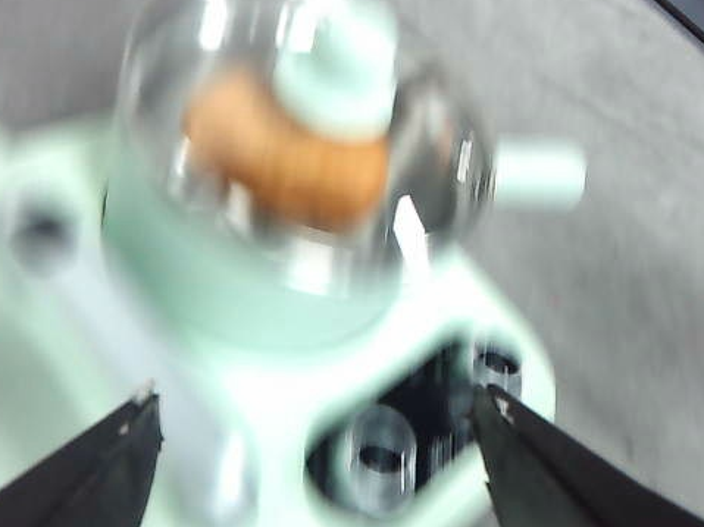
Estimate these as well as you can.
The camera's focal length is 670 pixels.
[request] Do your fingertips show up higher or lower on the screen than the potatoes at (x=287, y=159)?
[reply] lower
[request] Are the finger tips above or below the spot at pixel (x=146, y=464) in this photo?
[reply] above
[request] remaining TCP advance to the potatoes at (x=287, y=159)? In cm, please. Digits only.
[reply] 15.5
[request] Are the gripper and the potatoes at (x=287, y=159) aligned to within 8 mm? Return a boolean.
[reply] false
